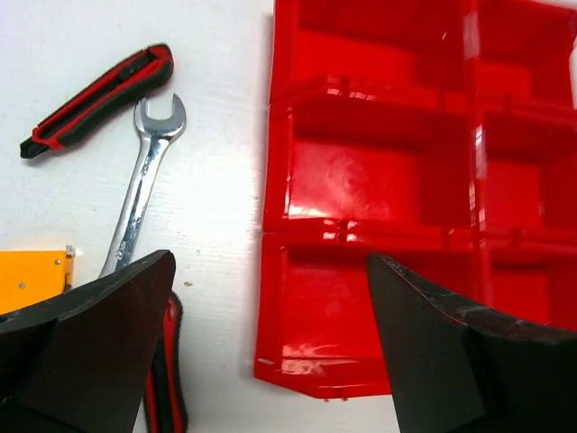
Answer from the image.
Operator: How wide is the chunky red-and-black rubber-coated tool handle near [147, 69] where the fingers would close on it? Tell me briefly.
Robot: Looks like 0.031 meters.
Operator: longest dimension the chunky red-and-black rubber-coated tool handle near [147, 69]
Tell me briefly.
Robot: Roughly 0.158 meters at its longest.
